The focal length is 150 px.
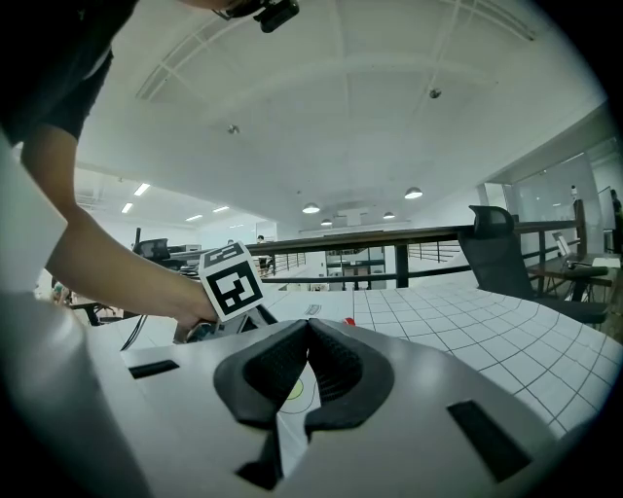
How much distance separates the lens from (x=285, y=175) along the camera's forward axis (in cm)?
412.5

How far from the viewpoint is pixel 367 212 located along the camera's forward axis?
625.3 centimetres

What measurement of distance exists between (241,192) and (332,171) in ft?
8.605

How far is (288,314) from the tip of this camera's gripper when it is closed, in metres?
0.378

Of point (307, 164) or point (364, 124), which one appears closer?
point (364, 124)

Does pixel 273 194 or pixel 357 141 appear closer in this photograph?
pixel 357 141

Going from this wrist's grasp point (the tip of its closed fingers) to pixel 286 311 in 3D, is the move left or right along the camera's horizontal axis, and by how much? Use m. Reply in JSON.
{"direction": "left", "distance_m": 0.065}

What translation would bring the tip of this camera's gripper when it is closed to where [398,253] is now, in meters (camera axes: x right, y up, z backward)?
(0.481, 0.016, -0.597)

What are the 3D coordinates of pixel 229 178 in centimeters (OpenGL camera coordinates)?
(-180.2, 154.9, -295.4)

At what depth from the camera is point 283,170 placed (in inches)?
152.97

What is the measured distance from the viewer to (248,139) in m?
2.641

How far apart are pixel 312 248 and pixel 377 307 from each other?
1.575 ft

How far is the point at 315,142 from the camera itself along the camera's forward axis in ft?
9.805

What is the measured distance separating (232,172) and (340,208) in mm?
4848

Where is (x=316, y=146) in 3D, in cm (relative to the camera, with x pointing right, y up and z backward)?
(20.3, 238.2, -311.2)

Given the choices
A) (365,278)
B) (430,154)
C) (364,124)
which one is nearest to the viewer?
(365,278)

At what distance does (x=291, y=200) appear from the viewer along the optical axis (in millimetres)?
5793

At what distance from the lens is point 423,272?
673 mm

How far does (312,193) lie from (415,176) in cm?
360.3

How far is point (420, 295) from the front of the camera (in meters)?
0.455

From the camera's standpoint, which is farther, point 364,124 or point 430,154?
point 430,154

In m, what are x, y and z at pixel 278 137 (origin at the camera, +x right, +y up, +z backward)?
(-0.639, 2.365, -2.745)

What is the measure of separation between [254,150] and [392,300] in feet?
12.618

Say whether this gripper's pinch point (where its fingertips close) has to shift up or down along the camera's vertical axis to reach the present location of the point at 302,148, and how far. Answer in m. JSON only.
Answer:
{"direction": "up", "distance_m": 2.396}

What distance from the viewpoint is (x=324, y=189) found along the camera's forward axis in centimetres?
501.5

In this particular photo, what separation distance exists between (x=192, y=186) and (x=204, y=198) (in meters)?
0.371

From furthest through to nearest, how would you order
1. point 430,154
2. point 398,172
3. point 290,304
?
point 398,172 > point 430,154 > point 290,304
